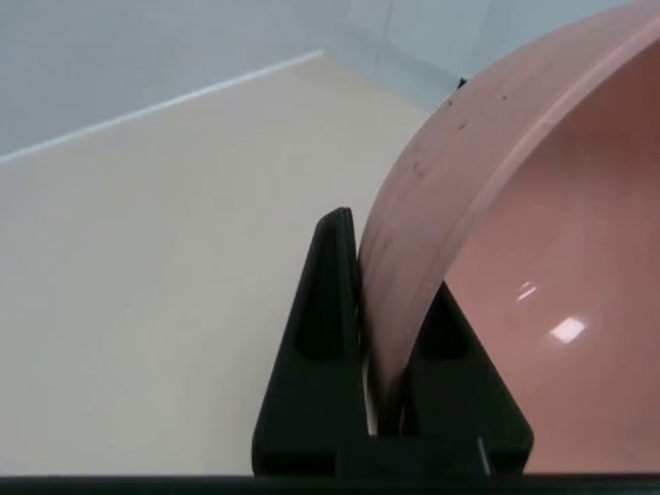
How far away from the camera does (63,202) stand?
1.527 feet

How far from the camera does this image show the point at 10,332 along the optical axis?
363mm

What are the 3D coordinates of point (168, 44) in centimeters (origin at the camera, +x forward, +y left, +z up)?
(54.3, 19.4, 24.4)

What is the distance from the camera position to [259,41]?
0.649m

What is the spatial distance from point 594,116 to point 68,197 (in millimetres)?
489

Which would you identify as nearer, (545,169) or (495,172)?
(495,172)

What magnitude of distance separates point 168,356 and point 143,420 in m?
0.054

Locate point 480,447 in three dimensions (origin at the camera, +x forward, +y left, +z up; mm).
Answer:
(58, -20, -26)

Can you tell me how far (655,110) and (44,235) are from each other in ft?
1.588

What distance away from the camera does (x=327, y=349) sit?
78 millimetres

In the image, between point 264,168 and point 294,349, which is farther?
point 264,168

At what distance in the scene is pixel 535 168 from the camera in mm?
138

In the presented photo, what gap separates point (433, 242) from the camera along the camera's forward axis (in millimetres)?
69

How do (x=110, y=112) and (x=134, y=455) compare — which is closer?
(x=134, y=455)

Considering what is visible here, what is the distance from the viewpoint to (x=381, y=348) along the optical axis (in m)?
0.077

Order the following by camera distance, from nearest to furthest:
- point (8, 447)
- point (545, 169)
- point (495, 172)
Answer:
point (495, 172)
point (545, 169)
point (8, 447)

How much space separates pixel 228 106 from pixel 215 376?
39.1cm

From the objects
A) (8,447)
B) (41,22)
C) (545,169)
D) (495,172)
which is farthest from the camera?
(41,22)

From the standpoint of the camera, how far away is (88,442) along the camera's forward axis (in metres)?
0.309

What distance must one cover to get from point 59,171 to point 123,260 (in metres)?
0.146

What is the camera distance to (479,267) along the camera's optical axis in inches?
5.71

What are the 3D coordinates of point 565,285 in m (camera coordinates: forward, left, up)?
(0.153, -0.081, -0.013)

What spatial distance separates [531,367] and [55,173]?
506 millimetres
